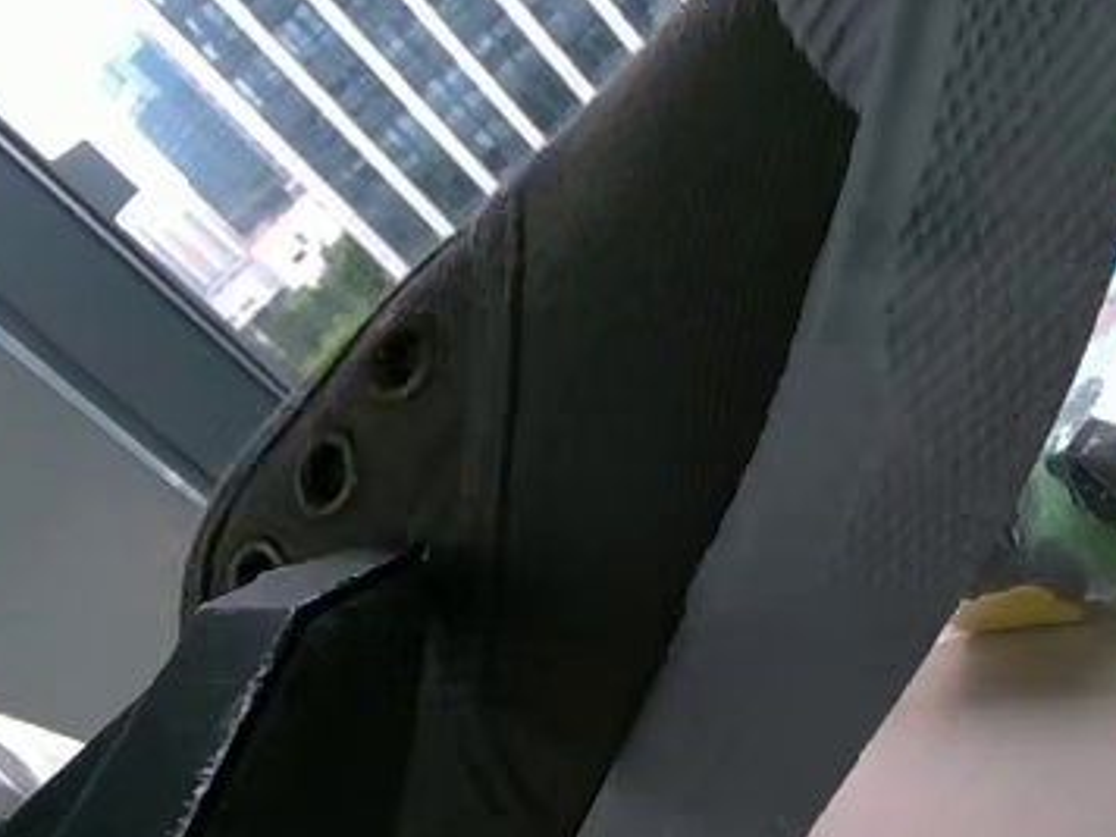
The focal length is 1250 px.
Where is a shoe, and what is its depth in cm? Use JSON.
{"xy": [860, 305], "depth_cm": 9.0}
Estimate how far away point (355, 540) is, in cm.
10.6
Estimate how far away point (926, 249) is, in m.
0.09
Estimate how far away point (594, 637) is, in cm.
10.6
